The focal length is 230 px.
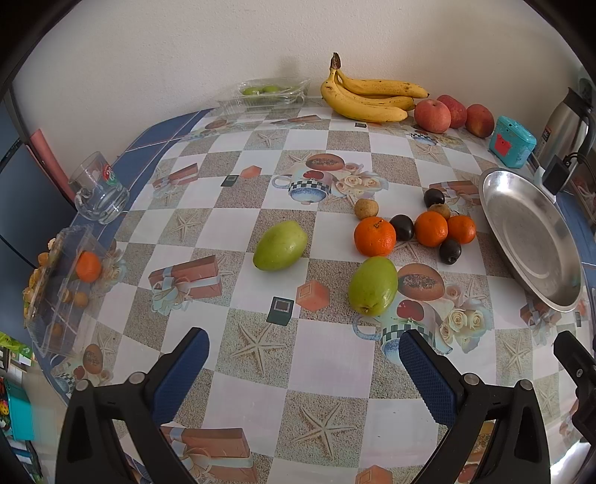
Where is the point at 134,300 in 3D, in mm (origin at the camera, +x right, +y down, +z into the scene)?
(-199, 46, 217)

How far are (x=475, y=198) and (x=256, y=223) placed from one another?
0.299m

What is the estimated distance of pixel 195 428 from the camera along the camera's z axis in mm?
146

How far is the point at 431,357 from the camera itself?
0.262 ft

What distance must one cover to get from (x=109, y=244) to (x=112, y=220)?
60 millimetres

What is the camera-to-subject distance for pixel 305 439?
14.1 centimetres

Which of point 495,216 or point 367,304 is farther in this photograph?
point 495,216

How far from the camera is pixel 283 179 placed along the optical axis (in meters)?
0.284

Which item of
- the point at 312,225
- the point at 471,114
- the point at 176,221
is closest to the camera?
the point at 312,225

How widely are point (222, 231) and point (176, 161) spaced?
0.224m

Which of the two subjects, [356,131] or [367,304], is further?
[356,131]

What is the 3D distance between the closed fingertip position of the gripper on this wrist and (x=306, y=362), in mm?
65

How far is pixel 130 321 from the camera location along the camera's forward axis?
0.670ft

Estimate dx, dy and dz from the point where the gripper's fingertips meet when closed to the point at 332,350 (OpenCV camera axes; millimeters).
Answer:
(26, 38, 47)

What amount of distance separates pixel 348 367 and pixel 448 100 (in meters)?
0.516

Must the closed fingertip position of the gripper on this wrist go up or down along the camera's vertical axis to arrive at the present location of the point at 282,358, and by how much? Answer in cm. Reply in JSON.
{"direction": "down", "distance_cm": 4.5}

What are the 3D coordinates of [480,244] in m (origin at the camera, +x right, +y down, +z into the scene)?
(0.213, -0.021, 0.212)

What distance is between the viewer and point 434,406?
0.067 metres

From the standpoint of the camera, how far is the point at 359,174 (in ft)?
0.916

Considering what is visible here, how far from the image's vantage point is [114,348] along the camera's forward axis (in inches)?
7.37

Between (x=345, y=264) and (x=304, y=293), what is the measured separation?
4.9cm

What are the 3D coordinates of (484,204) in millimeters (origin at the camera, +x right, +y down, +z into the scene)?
(214, -68, 199)

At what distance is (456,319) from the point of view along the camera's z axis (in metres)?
0.176

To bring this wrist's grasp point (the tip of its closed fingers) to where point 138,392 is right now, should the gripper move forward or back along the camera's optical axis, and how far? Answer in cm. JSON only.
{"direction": "back", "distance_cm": 7.7}

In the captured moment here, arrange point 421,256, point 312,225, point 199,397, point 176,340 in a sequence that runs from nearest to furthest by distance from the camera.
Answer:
1. point 199,397
2. point 176,340
3. point 421,256
4. point 312,225

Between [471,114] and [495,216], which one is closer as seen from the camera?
[495,216]

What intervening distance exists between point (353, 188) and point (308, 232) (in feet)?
0.281
